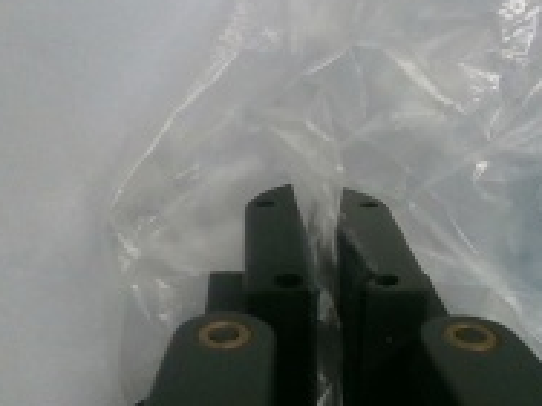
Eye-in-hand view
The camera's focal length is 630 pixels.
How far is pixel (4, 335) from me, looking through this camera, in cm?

Close to 9.6 centimetres.

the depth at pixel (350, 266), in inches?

3.5 inches.

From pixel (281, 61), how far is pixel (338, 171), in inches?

roughly 1.0 inches

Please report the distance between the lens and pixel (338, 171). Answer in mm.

It's 113 millimetres away.

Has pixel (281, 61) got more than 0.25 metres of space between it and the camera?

no

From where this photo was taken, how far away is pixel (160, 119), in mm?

Around 108 millimetres.

